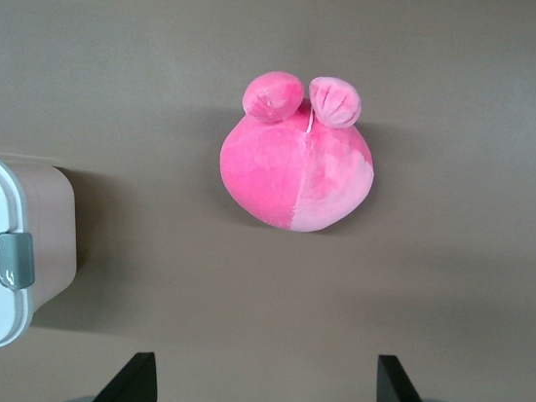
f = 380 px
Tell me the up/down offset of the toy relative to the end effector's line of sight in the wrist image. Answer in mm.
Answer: Up 95mm.
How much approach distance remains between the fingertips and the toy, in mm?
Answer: 245mm.
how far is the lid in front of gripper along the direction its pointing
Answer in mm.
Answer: 254mm.
